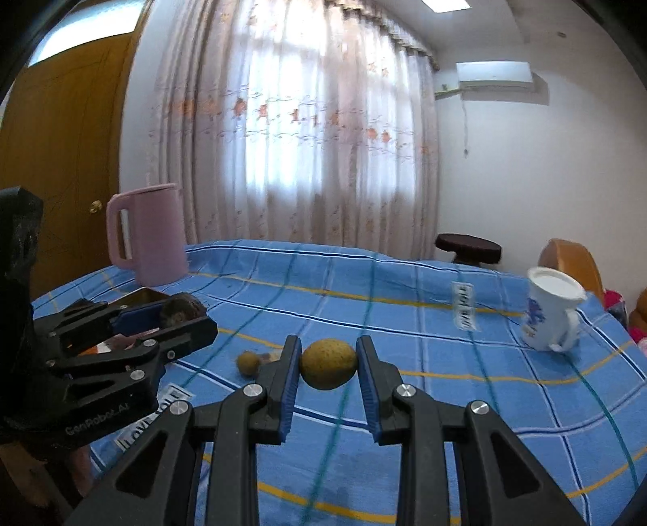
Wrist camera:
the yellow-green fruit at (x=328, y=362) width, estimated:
2.6 cm
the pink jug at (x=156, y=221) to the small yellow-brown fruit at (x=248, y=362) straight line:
38.8 cm
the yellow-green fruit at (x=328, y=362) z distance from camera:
10.5 cm
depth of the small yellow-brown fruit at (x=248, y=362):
22.8 cm
